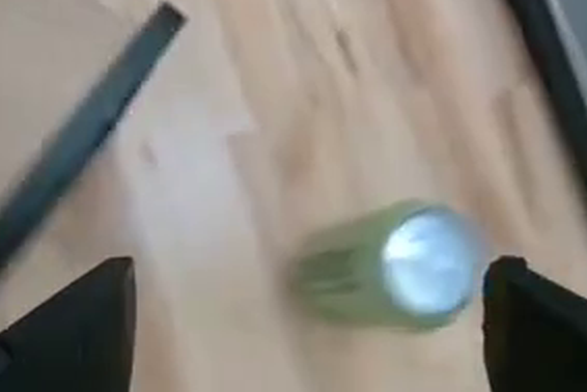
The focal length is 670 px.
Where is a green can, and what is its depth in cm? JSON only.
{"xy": [386, 272], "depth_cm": 30.8}
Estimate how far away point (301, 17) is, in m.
0.47
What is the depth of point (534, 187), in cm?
47.5
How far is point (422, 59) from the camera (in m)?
0.48
